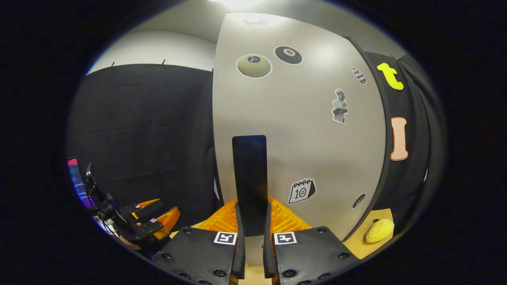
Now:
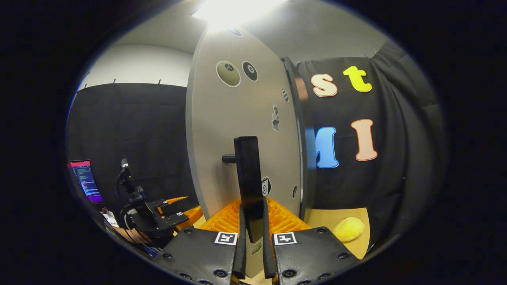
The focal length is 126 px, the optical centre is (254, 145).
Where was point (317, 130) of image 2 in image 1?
hidden
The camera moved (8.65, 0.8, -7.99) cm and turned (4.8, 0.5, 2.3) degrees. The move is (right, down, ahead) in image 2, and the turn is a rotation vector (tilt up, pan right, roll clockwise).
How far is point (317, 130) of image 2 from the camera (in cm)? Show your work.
Match in image 1: hidden, so can't triangulate
Estimated depth ~ 69.0 cm
